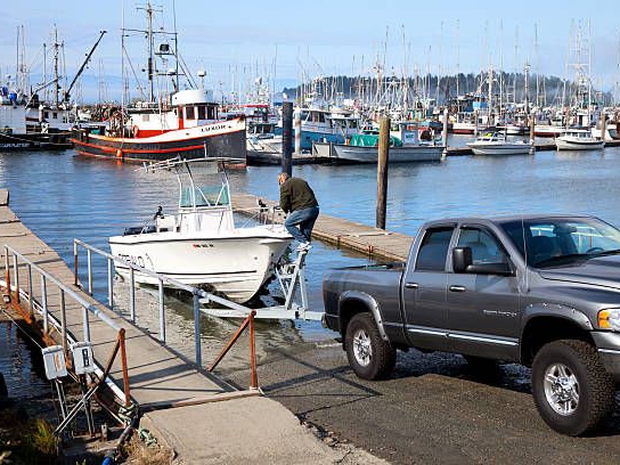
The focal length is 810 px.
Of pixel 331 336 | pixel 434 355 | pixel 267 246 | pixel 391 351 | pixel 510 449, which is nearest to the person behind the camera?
pixel 510 449

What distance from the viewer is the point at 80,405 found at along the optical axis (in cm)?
758

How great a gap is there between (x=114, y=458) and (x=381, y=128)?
67.6 ft

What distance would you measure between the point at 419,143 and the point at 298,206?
63930 mm

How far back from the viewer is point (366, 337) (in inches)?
378

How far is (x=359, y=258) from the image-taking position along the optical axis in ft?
73.2

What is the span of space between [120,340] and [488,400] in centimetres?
389

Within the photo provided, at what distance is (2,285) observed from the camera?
16686mm

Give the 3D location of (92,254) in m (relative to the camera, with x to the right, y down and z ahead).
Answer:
(-6.67, 0.68, 24.93)

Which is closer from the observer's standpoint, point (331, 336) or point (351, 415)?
point (351, 415)

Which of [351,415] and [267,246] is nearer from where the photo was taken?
[351,415]

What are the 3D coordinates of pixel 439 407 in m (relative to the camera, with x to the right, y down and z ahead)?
(1.35, 1.82, 8.49)

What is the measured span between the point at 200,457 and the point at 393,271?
3.46m

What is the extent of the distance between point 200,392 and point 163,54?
6579 cm

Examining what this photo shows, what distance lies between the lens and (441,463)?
22.4 ft

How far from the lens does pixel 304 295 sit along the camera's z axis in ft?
38.9

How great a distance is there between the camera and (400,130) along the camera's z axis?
247 ft

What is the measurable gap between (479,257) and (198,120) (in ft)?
185

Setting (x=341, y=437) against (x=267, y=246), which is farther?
(x=267, y=246)

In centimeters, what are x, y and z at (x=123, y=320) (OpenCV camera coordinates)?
(-291, 138, 1267)

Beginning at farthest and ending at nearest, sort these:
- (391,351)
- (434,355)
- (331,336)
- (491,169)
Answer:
1. (491,169)
2. (331,336)
3. (434,355)
4. (391,351)

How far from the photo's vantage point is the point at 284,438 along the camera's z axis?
23.5ft

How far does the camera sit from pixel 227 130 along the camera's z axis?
59.0m
